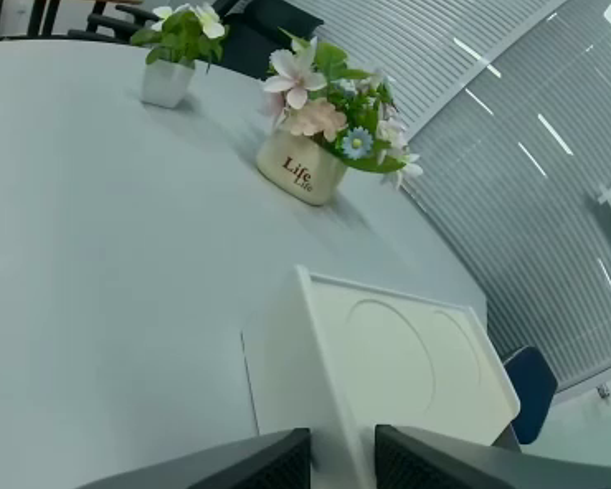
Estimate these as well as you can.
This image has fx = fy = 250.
[request] Is the box near (418, 362) more distant from the camera than 0.1 m?
[reply] Yes.
[request] Which object has the greater depth, pixel (184, 387) or pixel (165, 137)? Answer in a sentence.
[reply] Of pixel (184, 387) and pixel (165, 137), the one farther from the camera is pixel (165, 137).
[request] For this image, is pixel (283, 337) less than 0.3 m away from the camera?
[reply] Yes.
[request] Given pixel (423, 438) and pixel (312, 164), return the one farther from the camera. Answer in a sentence.
[reply] When pixel (423, 438) and pixel (312, 164) are compared by camera distance, the farther is pixel (312, 164).
[request] Along the viewing direction, how far away is pixel (241, 184)? Roughly is fine. Answer in a sentence.
[reply] The estimated depth of pixel (241, 184) from the camera is 0.31 m.
